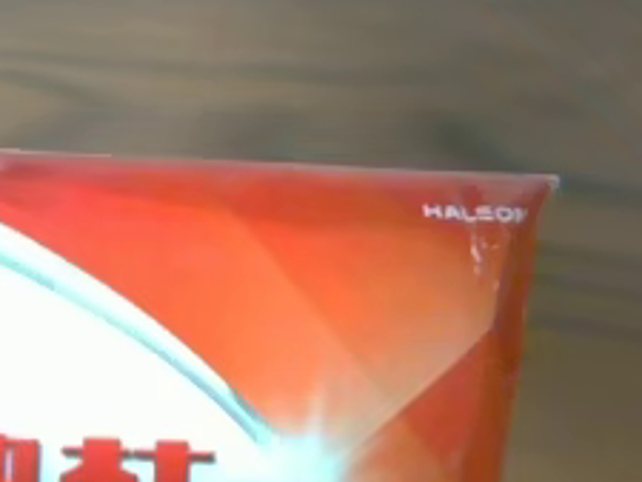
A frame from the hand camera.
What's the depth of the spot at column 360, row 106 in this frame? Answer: It's about 38.7 centimeters away.
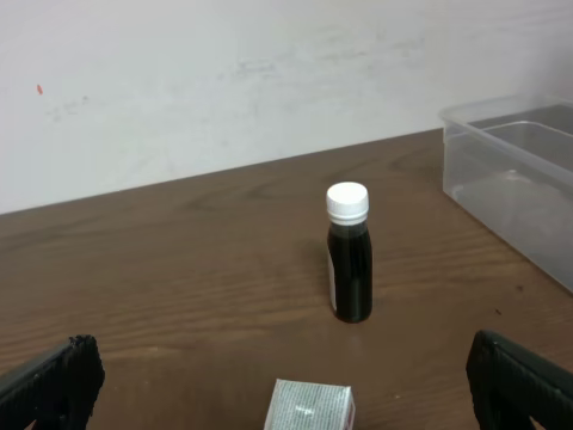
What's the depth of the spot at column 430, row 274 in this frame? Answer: It's about 36.2 centimeters away.
